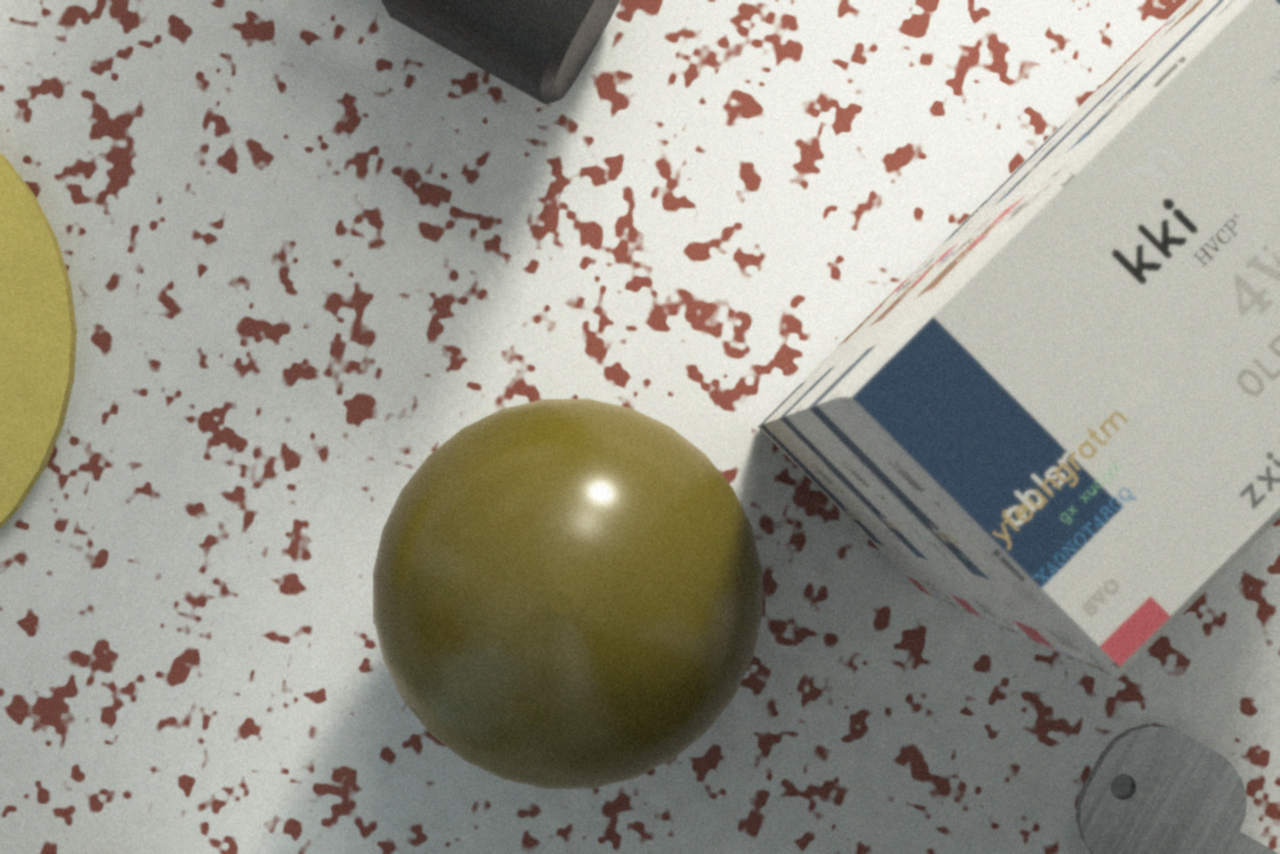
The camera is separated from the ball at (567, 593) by 0.331 m.
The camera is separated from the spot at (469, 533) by 0.336 m.
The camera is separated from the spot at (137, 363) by 0.388 m.
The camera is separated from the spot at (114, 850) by 0.387 m.
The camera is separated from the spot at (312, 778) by 0.387 m.
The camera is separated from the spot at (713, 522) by 0.343 m.
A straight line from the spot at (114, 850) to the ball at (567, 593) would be 0.101 m long.
